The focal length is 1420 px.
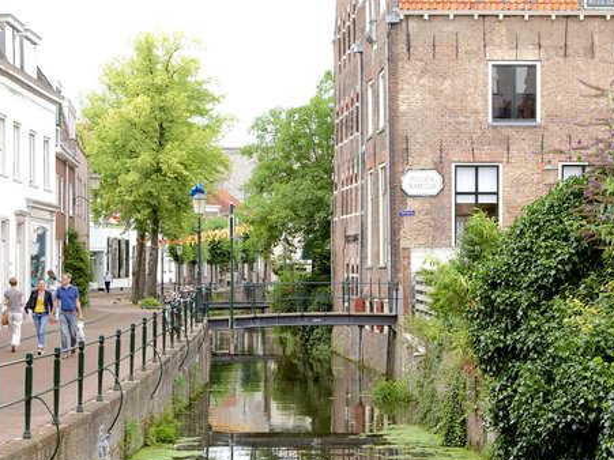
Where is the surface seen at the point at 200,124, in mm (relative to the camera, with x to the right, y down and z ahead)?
(-3765, -3743, 50813)

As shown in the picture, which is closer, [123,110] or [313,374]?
[313,374]

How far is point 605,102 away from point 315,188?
30081 mm

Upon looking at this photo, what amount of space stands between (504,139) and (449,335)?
40.9 feet

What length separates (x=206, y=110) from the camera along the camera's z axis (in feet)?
167

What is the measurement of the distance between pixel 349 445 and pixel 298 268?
34550 mm

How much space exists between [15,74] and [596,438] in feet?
94.3

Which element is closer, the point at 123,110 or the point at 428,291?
the point at 428,291

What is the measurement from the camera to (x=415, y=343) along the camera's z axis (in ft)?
85.6

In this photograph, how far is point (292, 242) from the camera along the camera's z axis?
64.3 meters

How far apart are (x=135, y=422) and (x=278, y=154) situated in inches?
1744

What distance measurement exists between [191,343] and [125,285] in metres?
52.3

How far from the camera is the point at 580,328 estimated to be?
10878 mm

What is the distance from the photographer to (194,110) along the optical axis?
50367mm

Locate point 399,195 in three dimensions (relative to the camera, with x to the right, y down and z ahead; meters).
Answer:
(2.12, -0.79, 32.40)

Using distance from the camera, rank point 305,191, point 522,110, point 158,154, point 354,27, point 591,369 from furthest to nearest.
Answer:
1. point 305,191
2. point 158,154
3. point 354,27
4. point 522,110
5. point 591,369

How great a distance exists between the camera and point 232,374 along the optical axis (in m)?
35.5

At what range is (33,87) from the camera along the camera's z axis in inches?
1542

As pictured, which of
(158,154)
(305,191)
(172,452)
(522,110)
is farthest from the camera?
(305,191)

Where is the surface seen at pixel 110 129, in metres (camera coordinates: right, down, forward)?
(-6.74, -3.43, 49.32)

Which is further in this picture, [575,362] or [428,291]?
[428,291]

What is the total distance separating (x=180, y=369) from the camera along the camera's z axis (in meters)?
25.7

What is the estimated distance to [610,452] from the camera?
29.7 feet
